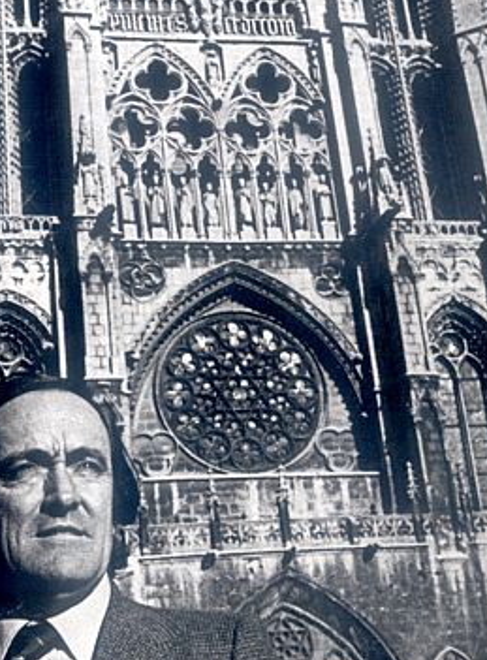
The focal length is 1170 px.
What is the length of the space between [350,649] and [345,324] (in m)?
3.23

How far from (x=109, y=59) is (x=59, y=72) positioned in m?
1.05

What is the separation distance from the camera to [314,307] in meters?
12.1

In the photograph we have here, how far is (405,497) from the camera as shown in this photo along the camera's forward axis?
10977mm

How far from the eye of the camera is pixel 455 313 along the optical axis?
42.0ft

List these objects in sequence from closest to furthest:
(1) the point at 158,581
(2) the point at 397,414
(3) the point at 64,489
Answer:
(3) the point at 64,489 → (1) the point at 158,581 → (2) the point at 397,414

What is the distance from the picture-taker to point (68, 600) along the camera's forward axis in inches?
139

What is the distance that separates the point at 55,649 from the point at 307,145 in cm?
1109

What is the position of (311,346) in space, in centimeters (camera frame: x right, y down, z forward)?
(69, 17, 1211)

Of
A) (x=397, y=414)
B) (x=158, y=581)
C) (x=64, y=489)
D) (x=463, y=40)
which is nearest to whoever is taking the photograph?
(x=64, y=489)

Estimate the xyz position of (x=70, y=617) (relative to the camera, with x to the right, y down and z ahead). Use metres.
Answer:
(-0.52, 0.86, 3.52)

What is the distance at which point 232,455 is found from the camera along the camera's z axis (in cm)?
1080

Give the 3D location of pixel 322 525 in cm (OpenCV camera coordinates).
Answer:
(69, 172, 1051)

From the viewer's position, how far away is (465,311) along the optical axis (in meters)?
12.8

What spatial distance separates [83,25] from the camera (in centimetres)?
1437

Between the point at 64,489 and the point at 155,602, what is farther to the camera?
the point at 155,602

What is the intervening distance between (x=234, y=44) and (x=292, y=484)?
23.5ft

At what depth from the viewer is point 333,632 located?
35.7 ft

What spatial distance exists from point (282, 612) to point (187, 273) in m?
3.59

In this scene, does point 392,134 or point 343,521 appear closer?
point 343,521

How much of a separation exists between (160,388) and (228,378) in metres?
0.68

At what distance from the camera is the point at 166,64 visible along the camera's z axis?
15371 millimetres

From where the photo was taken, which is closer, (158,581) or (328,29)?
(158,581)
